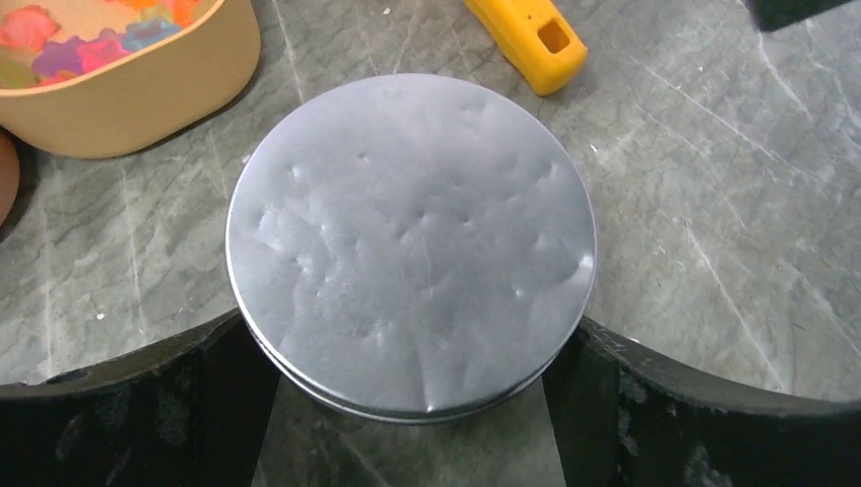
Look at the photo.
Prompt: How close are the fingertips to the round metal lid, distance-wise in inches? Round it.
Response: 2 inches

